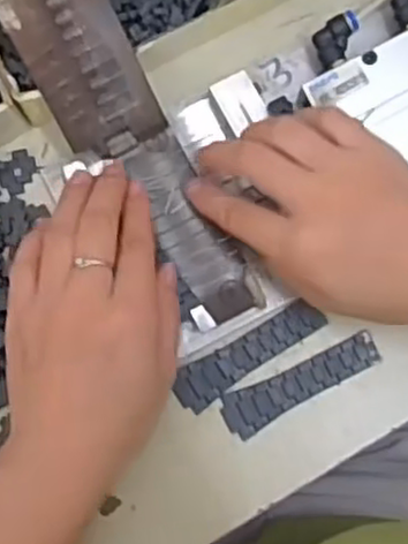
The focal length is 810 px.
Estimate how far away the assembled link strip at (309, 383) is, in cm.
41.8
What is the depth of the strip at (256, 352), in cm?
42.0
